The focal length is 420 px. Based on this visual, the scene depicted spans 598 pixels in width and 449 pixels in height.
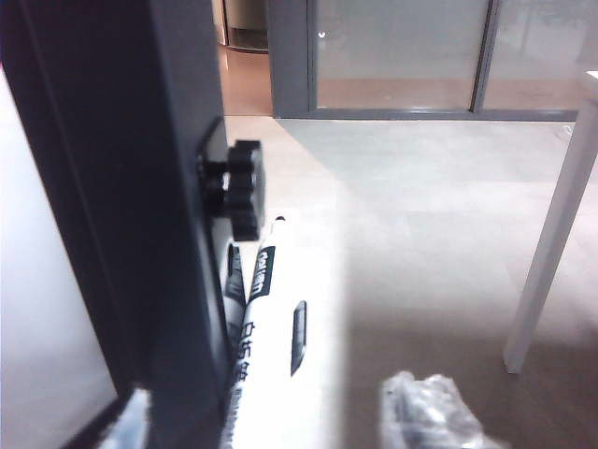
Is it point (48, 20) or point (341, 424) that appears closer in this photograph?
point (48, 20)

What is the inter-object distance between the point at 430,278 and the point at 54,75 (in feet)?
4.672

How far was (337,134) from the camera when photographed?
99.19 inches

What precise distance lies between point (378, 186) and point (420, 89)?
993 mm

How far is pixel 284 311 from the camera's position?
4.89 inches

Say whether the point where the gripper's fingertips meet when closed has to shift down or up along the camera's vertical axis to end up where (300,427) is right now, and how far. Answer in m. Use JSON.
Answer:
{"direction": "down", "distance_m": 0.424}

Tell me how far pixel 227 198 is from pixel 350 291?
4.215 feet

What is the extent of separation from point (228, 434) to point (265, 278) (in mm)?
50

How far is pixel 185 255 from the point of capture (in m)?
0.086

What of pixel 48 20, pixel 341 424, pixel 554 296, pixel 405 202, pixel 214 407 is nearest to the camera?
pixel 48 20

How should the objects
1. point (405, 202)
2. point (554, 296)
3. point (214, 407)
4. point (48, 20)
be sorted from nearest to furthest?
point (48, 20) → point (214, 407) → point (554, 296) → point (405, 202)

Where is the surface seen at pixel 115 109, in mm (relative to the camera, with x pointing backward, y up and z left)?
(-71, 19, 32)

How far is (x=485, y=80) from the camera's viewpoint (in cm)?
256.1

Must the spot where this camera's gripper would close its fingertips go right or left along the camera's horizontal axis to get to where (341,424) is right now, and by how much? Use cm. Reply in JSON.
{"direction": "right", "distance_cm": 9.4}

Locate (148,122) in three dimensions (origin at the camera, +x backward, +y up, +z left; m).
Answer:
(-0.073, 0.017, 0.027)

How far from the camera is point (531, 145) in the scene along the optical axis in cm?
235.1

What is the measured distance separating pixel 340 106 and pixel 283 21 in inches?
23.27

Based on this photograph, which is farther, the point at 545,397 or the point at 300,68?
the point at 300,68

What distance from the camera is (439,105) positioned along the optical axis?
265.2 cm

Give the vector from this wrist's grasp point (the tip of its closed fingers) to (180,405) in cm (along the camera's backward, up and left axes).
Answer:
(-1.2, -0.9, 2.2)

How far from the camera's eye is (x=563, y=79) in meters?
2.538

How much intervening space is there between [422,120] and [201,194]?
9.206 feet

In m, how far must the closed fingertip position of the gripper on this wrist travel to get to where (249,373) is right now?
0.012

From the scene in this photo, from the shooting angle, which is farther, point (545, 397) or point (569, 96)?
point (569, 96)

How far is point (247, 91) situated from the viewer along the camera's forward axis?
295.8 cm

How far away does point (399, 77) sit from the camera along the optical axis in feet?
8.446

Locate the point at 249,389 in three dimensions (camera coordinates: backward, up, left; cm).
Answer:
(-10.3, -4.0, 1.3)
